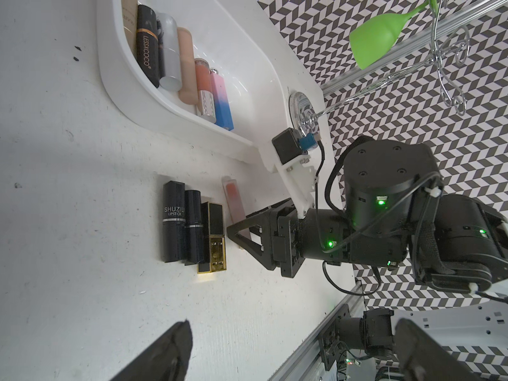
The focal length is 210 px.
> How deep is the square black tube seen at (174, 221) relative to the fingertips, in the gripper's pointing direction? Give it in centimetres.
12.8 cm from the fingertips.
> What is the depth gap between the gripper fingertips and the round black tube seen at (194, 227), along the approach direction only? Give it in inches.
Around 5.4 in to go.
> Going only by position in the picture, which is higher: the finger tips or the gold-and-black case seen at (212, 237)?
The gold-and-black case seen at (212, 237) is higher in the picture.
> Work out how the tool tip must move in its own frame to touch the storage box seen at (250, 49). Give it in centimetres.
The fingertips will meet the storage box seen at (250, 49) after a gripper-frame move of 4.9 cm left, 14.1 cm up and 33.0 cm forward.
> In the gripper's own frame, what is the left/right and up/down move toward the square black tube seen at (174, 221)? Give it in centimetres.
Move the gripper 11.3 cm left and 2.7 cm down.
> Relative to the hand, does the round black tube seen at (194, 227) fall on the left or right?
Pretty sure it's left.
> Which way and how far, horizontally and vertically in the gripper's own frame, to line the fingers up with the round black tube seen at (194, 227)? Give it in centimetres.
To center the round black tube seen at (194, 227) on the tool axis, the gripper moves 9.8 cm left and 4.0 cm down.
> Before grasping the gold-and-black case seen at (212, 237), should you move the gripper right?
no
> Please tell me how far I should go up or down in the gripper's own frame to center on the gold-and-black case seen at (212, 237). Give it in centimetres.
It's 5.8 cm down.
